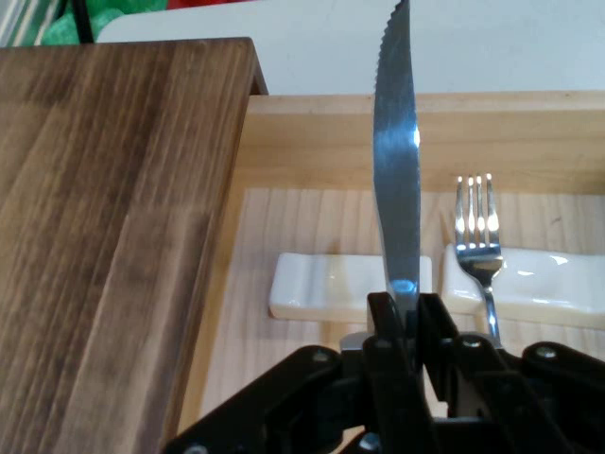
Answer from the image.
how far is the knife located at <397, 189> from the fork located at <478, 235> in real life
About 8.4 in
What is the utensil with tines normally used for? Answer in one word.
Eating
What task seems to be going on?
The gripper seems to be picking up or placing a knife at a wooden tray or drawer.
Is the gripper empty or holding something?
The gripper is holding something between its black fingers.
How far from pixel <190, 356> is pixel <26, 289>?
About 3.9 in
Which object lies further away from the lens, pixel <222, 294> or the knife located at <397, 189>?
Pixel <222, 294>
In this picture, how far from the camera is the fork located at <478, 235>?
About 14.5 in
